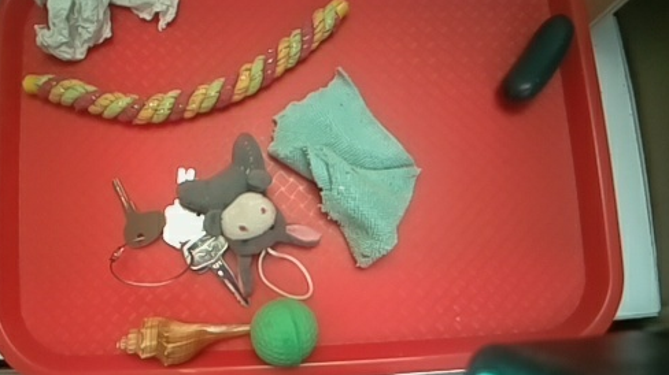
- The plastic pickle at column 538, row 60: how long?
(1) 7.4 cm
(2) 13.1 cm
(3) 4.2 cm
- 1
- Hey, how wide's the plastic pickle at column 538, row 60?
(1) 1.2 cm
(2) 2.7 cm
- 2
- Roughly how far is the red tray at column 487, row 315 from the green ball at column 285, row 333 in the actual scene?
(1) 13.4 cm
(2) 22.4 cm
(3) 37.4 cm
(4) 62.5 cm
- 1
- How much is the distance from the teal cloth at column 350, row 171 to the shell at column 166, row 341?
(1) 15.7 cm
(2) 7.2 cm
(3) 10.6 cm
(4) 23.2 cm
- 1
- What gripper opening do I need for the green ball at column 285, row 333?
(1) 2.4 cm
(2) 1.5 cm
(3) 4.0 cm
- 3
